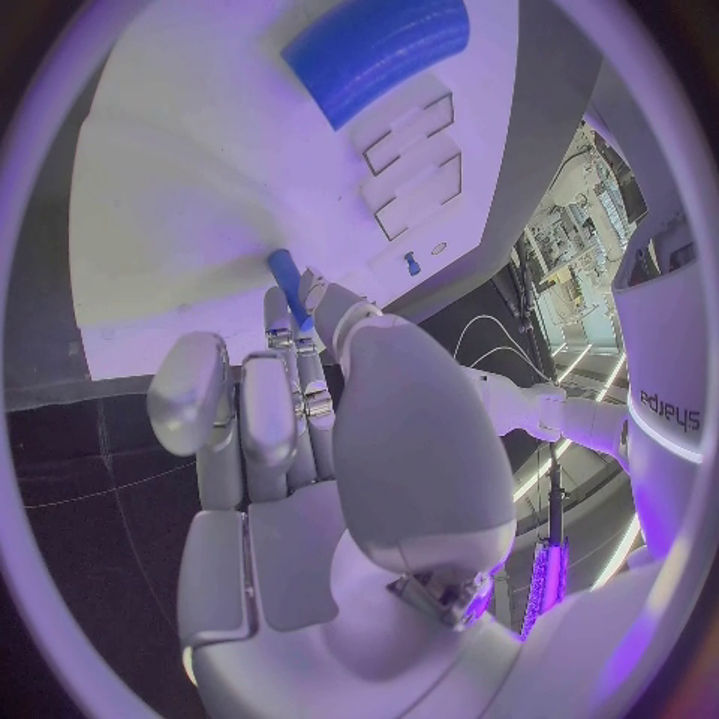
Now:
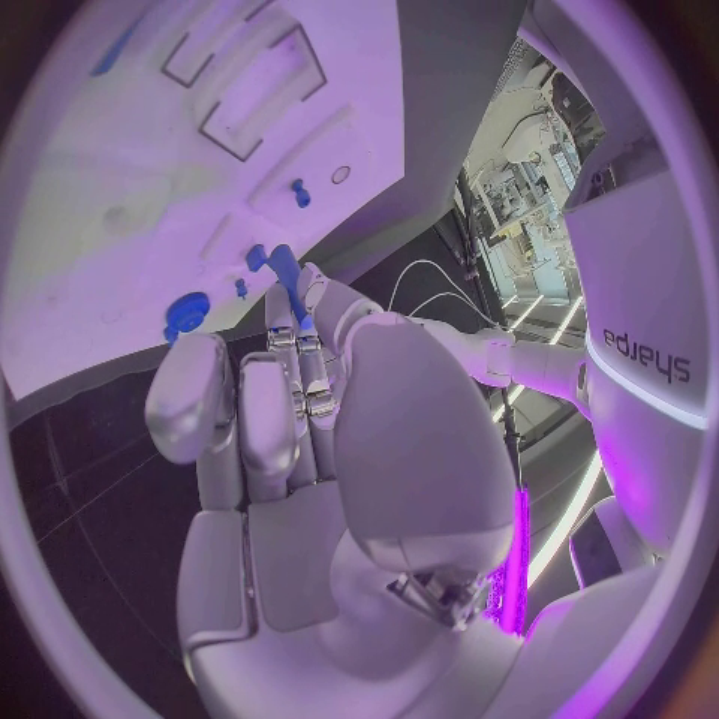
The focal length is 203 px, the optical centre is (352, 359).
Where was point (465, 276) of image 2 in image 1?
[519, 328]
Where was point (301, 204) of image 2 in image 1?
[412, 273]
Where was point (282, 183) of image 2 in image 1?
[398, 254]
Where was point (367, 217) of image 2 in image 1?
[443, 277]
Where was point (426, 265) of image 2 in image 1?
[487, 321]
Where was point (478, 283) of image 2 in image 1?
[532, 337]
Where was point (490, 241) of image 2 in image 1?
[539, 287]
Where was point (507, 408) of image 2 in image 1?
[553, 462]
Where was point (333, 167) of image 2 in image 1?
[435, 243]
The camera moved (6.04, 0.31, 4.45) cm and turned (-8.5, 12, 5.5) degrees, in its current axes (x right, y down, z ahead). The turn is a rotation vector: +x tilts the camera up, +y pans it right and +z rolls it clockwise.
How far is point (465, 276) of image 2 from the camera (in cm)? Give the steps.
Match in image 1: (519, 328)
Lens distortion: too large to triangulate
Depth: about 64.3 cm
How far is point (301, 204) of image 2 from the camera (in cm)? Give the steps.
Match in image 1: (412, 273)
Lens distortion: too large to triangulate
Depth: about 16.7 cm
